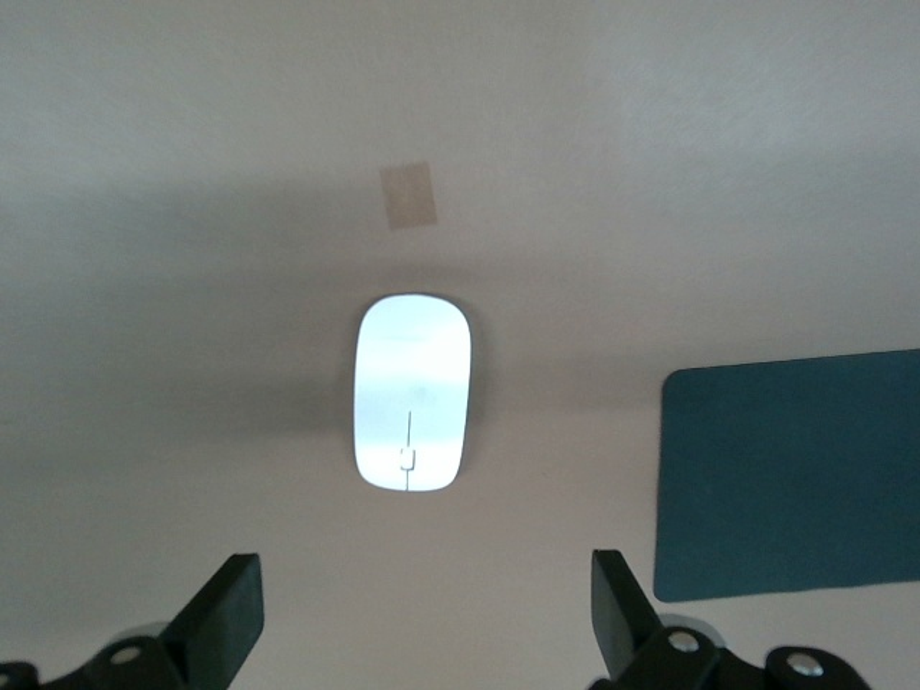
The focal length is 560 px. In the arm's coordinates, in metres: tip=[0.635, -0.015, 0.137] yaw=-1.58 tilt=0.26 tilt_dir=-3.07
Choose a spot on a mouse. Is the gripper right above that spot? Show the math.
Mouse: at (413, 352)
Going straight down, the gripper lands at: (438, 385)
Error right in the image: about -0.012 m
Error up in the image: about 0.017 m
Image right, in the arm's axes = (cos(yaw), sin(yaw)) = (cos(-1.58), sin(-1.58)) = (-0.009, -1.000)
Image up, in the arm's axes = (-sin(yaw), cos(yaw)) = (1.000, -0.009)
Move = error right * image right + error up * image up = -0.012 * (-0.009, -1.000) + 0.017 * (1.000, -0.009) = (0.017, 0.012) m
New position = tip + move = (0.635, -0.015) + (0.017, 0.012) = (0.652, -0.003) m
Length of the move = sqrt(0.017^2 + 0.012^2) = 0.021 m
Lined up (within 0.02 m)? 0.021 >= 0.02, so no
